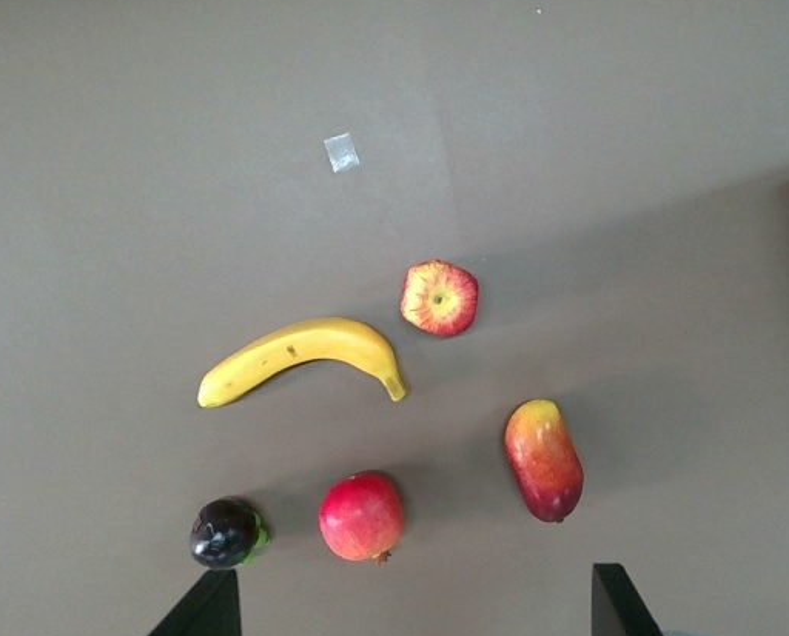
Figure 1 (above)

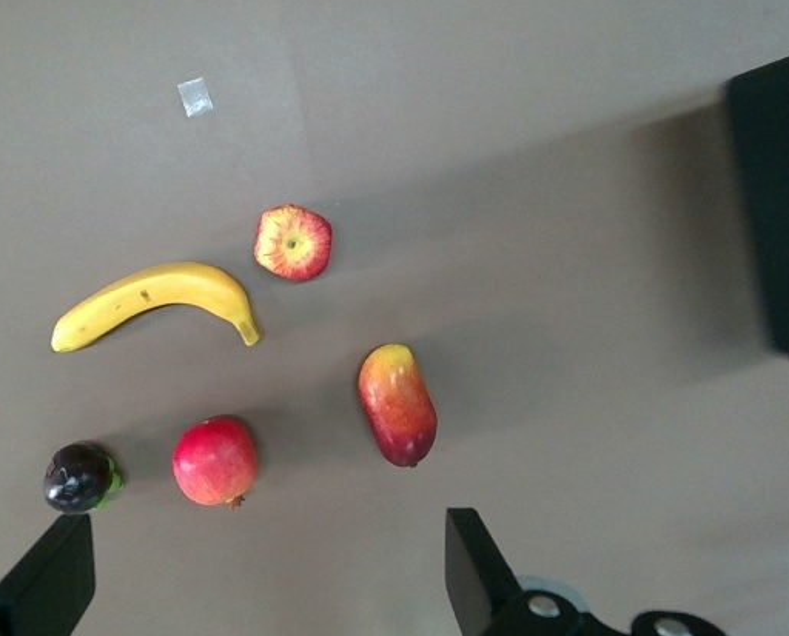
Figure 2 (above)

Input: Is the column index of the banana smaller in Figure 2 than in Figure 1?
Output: Yes.
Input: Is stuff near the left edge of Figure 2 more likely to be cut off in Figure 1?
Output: No.
